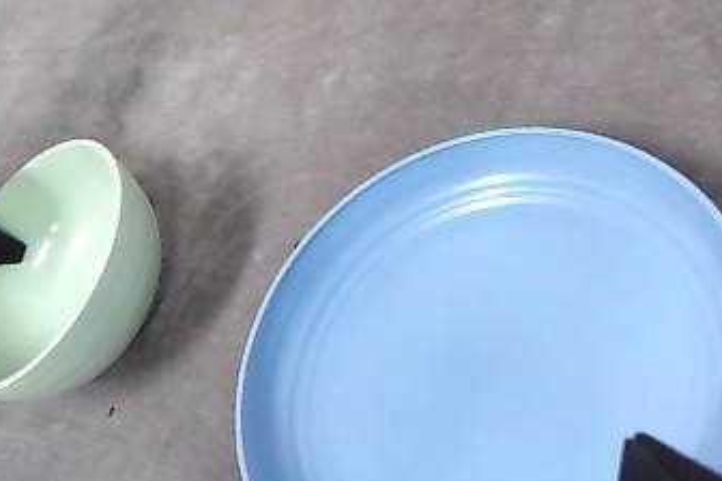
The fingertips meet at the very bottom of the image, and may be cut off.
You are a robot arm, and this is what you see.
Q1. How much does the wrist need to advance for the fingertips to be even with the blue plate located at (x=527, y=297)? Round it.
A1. 23 cm

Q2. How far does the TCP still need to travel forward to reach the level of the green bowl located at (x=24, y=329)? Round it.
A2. 35 cm

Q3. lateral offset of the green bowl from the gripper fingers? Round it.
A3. 13 cm to the left

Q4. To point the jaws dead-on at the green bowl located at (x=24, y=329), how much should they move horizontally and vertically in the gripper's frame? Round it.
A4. 13 cm to the left, 16 cm down

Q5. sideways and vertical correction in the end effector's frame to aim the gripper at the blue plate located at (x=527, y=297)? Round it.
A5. 10 cm to the right, 8 cm down

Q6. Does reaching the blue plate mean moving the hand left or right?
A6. right

